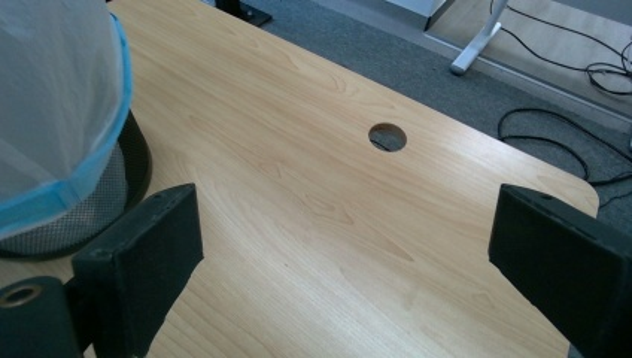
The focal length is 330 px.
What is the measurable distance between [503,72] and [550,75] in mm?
223

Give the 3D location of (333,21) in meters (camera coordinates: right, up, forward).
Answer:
(0.092, 0.816, 1.680)

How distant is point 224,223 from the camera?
0.34 m

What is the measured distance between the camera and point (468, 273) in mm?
320

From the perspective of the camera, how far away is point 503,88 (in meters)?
1.43

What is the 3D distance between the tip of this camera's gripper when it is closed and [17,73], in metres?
0.18

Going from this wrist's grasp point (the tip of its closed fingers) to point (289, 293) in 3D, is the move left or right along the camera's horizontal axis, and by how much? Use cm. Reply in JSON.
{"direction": "left", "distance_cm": 3.3}

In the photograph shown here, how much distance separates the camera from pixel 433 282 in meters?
0.31

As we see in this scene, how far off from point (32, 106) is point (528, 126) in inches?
60.39

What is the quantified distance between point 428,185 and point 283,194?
16.8cm

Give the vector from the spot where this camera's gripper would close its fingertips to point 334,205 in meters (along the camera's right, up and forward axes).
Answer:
(0.012, -0.023, 0.246)

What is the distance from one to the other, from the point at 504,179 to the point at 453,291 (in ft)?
0.53

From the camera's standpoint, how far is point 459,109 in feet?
4.41

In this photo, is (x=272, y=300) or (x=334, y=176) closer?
(x=272, y=300)

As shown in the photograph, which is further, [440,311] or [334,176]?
[334,176]

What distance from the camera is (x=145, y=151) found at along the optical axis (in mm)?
363

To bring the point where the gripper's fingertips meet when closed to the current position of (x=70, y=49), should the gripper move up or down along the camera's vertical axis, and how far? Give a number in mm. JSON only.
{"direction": "up", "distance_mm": 86}

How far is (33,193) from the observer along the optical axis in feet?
0.66

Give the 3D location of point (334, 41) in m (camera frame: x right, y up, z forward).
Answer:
(0.094, 0.674, 1.587)

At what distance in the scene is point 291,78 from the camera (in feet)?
1.56

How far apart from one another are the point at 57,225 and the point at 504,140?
1.39 meters

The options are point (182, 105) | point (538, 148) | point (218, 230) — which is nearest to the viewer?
point (218, 230)

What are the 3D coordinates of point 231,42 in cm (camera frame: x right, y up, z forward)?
(-13.4, 21.8, 51.8)

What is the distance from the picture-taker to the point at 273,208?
0.35 metres

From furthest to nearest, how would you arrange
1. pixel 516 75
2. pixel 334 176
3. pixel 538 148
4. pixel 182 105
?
pixel 516 75 → pixel 538 148 → pixel 182 105 → pixel 334 176

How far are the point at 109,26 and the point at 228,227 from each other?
0.668 ft
